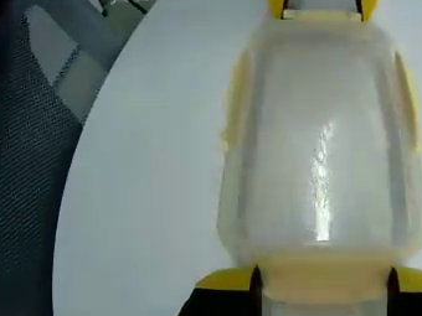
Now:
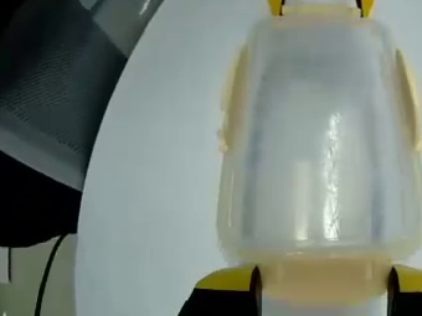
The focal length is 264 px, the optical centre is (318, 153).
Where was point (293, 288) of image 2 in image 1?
moved
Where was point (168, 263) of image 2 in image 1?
out of view
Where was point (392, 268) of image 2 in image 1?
on the gripper
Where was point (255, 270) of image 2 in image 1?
on the gripper
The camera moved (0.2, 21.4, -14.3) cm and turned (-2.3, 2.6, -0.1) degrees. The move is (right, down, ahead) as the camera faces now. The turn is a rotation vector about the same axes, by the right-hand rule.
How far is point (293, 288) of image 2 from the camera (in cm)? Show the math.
Match in image 1: it moved, so can't triangulate
Depth by eye ~ 11.3 cm
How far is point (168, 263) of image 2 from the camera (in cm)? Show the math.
Match in image 1: out of view, so can't triangulate
Depth by eye ~ 17.9 cm
